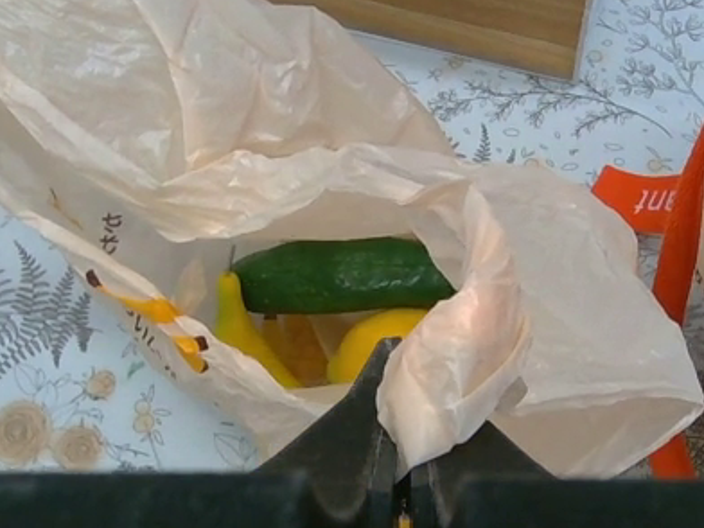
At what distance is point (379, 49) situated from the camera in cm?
49.7

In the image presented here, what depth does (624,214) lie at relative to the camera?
0.417 meters

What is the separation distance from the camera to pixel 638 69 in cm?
46.0

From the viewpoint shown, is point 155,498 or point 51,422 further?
point 51,422

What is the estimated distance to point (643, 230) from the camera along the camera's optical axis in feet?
1.326

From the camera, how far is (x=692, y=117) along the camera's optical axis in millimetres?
442

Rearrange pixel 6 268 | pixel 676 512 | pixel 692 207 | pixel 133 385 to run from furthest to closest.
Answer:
pixel 6 268 > pixel 133 385 > pixel 692 207 > pixel 676 512

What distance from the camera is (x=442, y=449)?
0.288 ft

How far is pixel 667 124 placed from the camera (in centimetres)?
44.3

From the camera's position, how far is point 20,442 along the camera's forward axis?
17.62 inches

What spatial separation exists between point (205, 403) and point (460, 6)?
12.36 inches

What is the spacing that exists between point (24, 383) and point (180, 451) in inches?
4.51

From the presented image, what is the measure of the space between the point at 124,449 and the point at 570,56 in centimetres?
37.6

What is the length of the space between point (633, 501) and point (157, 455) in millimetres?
430

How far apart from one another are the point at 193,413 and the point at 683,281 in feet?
0.945

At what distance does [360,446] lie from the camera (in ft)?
0.294

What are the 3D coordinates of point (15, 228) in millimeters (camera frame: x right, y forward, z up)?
(-228, 499, 24)

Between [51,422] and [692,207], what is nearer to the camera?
[692,207]

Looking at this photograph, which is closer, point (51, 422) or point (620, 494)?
point (620, 494)

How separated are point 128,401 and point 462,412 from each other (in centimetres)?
38.5

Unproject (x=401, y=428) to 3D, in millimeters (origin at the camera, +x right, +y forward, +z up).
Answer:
(7, 95, -22)

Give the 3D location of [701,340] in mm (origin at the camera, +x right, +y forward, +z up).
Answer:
(205, 396, -45)

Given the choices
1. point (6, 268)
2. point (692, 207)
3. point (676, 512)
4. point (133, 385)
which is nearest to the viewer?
point (676, 512)
